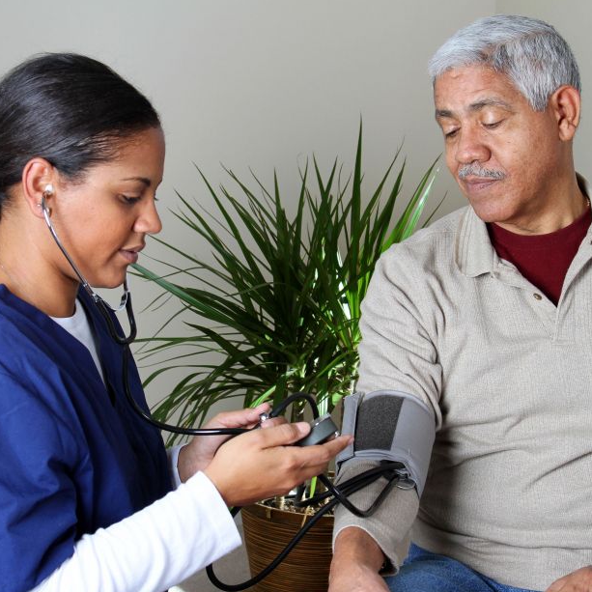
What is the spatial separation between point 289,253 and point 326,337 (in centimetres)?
25

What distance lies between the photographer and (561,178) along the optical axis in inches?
65.7

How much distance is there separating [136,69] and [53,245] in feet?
5.69

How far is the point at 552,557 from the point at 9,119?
114cm

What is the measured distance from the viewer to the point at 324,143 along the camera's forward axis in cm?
327

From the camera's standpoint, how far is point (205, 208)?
2.98 meters

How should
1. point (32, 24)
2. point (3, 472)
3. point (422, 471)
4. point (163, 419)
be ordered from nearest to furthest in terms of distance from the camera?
1. point (3, 472)
2. point (422, 471)
3. point (163, 419)
4. point (32, 24)

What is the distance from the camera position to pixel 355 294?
2369mm

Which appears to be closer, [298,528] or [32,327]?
[32,327]

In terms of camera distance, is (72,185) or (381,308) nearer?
(72,185)

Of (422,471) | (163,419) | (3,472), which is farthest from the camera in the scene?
(163,419)

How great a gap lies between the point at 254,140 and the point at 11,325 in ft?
6.71

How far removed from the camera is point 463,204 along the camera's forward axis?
3724 mm

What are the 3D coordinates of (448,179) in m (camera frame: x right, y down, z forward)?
(0.64, -0.49, 3.69)

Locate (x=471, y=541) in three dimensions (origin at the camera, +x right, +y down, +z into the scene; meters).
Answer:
(0.32, 0.44, 1.58)

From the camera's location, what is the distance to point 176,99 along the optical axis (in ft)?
9.59

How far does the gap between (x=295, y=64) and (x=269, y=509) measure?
1.68 metres

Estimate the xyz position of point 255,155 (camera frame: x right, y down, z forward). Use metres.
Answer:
(-0.14, -0.50, 3.11)

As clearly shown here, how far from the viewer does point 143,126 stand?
1.27 metres

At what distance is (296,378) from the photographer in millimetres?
2375

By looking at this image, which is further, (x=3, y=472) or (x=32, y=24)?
(x=32, y=24)

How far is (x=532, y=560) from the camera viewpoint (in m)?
1.53

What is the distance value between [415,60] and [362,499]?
2507mm
